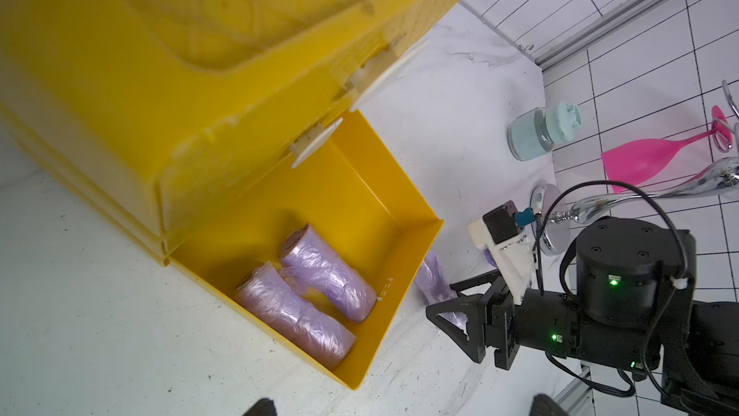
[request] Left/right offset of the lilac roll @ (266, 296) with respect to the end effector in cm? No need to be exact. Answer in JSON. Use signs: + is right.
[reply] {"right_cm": -10}
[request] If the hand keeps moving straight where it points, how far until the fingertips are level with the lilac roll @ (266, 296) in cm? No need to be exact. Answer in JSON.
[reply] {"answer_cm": 12}
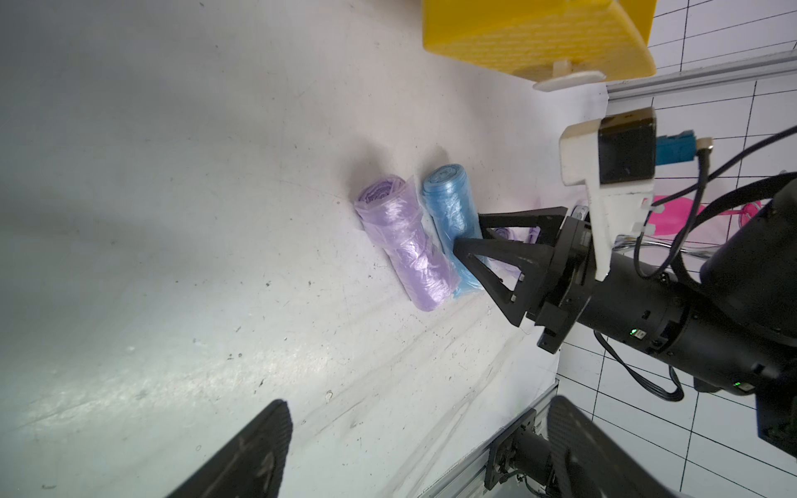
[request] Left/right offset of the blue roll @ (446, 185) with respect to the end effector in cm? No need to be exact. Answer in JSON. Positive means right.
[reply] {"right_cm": 3}
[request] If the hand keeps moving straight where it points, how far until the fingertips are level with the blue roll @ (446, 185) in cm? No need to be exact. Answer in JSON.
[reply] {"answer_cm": 15}
